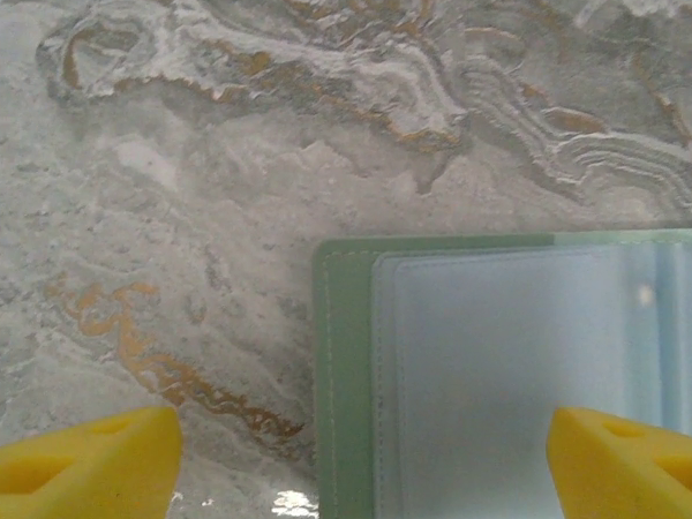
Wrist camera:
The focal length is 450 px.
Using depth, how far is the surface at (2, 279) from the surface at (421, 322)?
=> 10.3 cm
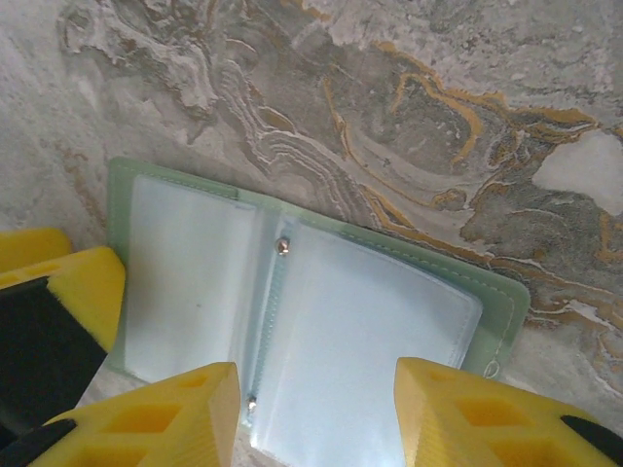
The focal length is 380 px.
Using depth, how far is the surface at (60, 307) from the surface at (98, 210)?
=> 7.8 cm
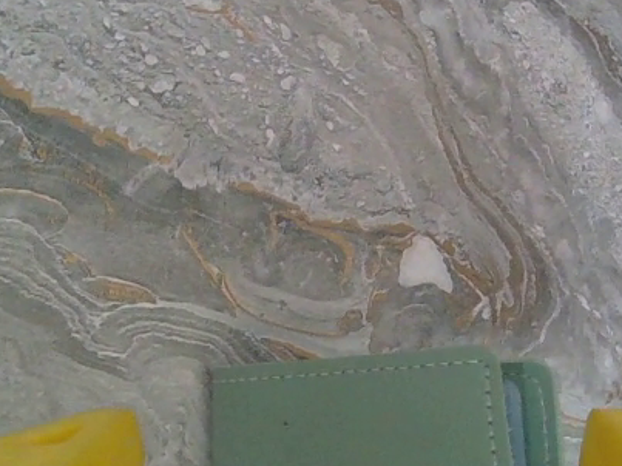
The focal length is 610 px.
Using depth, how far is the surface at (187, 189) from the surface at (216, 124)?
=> 2.1 cm
